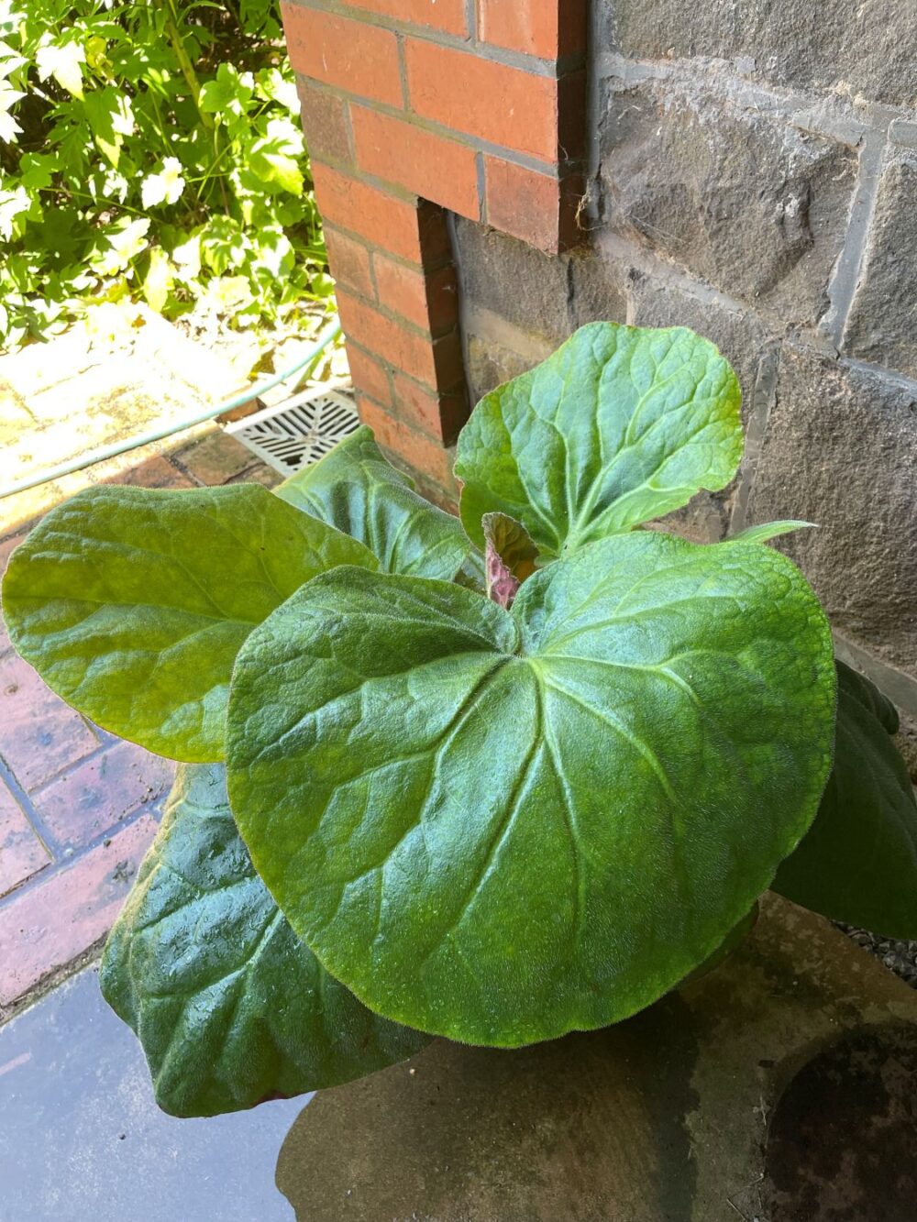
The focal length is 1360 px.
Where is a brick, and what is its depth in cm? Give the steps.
Pixel: (483, 98)
Opposite edges: (405, 61), (557, 131)
Span in the image = √((557 − 405)² + (131 − 61)²) = 167 px
Actual span ≈ 19.8 cm
Depth = focal length × actual span ÷ span in the image = 1360 × 19.8 ÷ 167 = 161.2 cm
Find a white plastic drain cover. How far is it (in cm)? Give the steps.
Pixel: (297, 429)
Opposite edges: (244, 445), (356, 412)
Span in the image = √((356 − 244)² + (445 − 412)²) = 117 px
Actual span ≈ 22.5 cm
Depth = focal length × actual span ÷ span in the image = 1360 × 22.5 ÷ 117 = 261.5 cm
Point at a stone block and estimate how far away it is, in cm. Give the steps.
Pixel: (729, 195)
Opposite edges: (607, 113), (832, 264)
Span in the image = √((832 − 607)² + (264 − 113)²) = 271 px
Actual span ≈ 29.0 cm
Depth = focal length × actual span ÷ span in the image = 1360 × 29.0 ÷ 271 = 145.5 cm
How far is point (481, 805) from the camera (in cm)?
97.7
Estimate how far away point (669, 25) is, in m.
1.427
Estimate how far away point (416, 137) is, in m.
1.767
